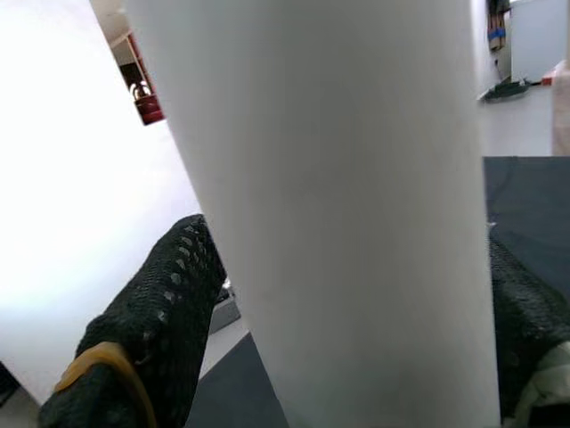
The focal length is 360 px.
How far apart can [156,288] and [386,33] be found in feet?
0.177

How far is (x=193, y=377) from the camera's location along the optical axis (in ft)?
0.216

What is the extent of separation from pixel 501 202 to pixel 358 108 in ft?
1.645

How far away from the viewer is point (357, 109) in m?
0.047

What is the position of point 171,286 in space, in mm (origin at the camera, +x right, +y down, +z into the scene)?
(-21, 14, 65)

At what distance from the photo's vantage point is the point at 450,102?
0.049 m

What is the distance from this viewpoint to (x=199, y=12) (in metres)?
0.045

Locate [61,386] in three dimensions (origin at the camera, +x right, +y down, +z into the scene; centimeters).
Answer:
(-3.6, 2.8, 5.7)

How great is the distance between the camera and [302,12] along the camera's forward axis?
0.043 metres

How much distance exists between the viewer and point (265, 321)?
0.059 meters

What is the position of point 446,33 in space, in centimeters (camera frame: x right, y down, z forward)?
(2.1, -2.3, 4.7)

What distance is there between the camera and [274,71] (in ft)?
0.150

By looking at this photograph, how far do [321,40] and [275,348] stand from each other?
1.88 inches

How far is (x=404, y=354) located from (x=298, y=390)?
2.0 cm

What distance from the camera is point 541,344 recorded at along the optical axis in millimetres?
55

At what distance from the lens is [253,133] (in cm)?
5.0

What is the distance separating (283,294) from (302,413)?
26 millimetres

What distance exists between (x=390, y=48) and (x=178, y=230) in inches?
2.28
